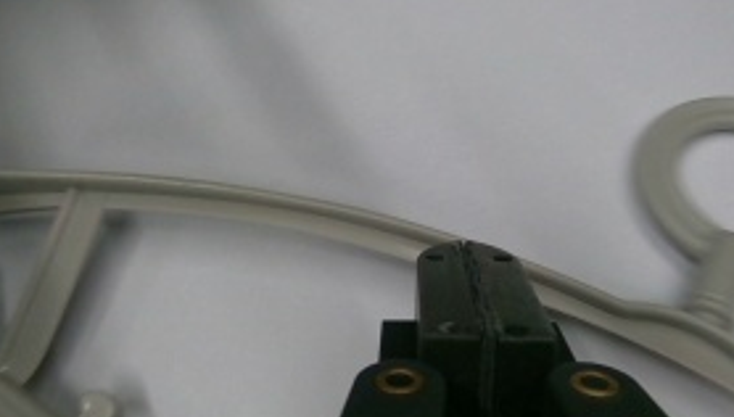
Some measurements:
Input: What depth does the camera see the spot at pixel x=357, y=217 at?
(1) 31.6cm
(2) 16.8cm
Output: 2
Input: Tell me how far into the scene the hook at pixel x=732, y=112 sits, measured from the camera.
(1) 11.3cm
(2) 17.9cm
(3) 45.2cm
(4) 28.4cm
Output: 2
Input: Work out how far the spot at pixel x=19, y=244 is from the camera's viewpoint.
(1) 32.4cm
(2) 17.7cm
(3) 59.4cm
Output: 2
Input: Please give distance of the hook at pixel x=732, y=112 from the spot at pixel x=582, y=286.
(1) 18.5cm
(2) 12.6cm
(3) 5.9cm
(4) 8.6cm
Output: 4
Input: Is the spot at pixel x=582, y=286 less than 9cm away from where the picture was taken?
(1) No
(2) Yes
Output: 1
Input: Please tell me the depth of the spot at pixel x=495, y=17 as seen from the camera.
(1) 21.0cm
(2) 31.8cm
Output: 1
